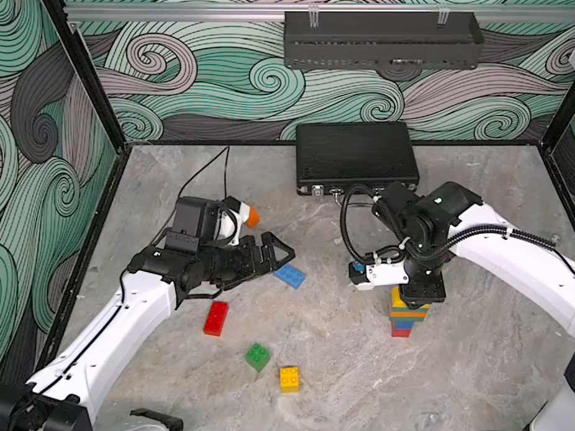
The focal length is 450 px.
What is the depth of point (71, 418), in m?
0.400
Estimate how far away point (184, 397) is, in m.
0.823
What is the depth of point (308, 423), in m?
0.795
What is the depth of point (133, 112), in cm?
121.3
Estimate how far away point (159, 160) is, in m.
1.207
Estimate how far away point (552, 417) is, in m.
0.593
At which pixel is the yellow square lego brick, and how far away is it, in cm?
(289, 377), 80.7 cm
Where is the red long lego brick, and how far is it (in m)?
(218, 311), 0.909 m
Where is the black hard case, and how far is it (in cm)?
(328, 158), 113.4 cm
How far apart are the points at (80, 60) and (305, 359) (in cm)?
84.0
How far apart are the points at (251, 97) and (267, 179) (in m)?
0.219
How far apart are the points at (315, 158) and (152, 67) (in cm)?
45.5
